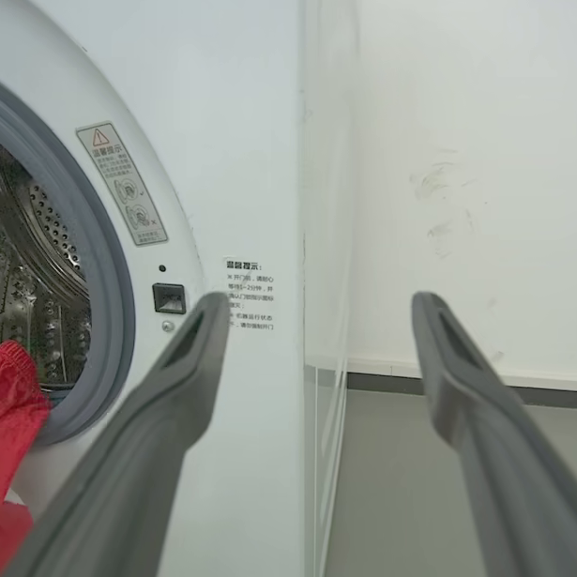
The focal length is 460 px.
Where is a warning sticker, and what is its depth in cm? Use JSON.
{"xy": [98, 136], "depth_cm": 29.0}
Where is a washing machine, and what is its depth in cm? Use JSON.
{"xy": [36, 129], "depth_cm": 29.4}
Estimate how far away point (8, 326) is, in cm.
68.6
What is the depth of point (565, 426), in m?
0.914
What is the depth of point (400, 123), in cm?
82.8
